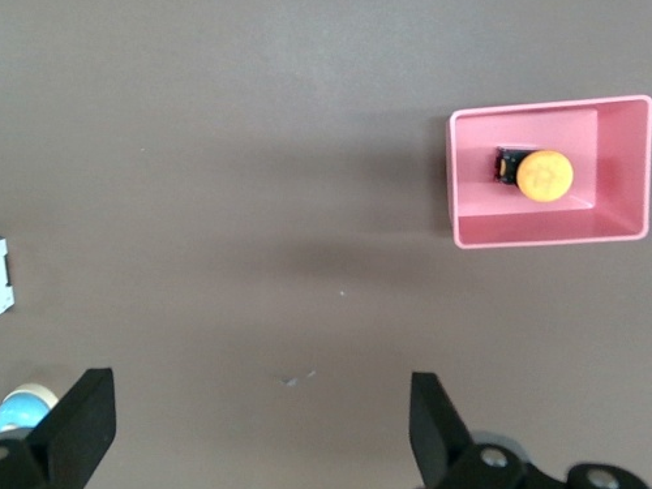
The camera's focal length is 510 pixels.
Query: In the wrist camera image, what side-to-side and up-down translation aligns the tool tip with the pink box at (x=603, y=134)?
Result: Right by 10.7 in and up by 3.4 in.
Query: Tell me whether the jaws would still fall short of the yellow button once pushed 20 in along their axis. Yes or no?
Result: No.
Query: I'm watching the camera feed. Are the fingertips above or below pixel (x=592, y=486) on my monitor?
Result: Above.
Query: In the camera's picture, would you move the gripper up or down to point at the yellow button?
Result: Up.
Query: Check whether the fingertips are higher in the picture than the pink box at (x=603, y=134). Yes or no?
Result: No.
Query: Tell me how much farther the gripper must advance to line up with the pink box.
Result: 10.7 in.
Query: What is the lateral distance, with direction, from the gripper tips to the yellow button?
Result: Right by 7.7 in.
